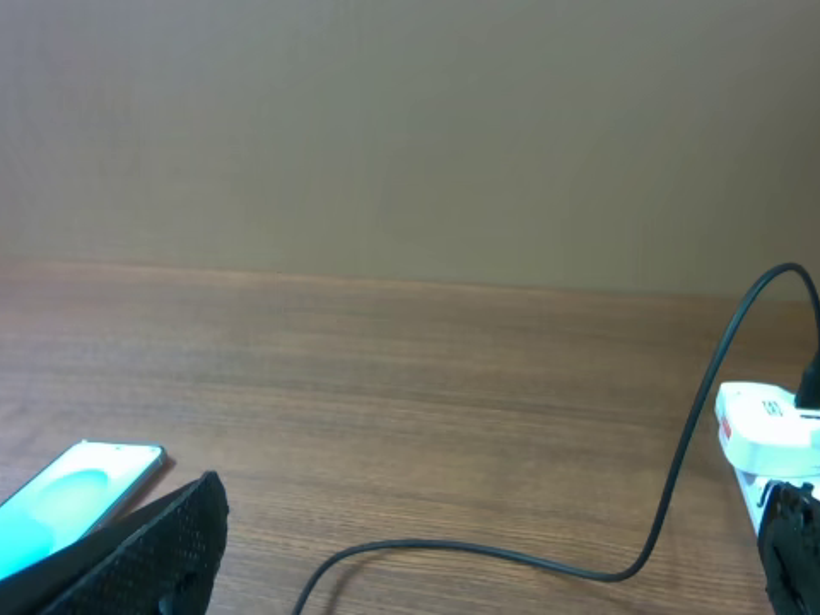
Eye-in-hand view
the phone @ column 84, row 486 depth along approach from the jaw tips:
0.19m.
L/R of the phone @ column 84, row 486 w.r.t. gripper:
Left.
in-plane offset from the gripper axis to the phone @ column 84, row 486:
0.26m left / 0.17m down.
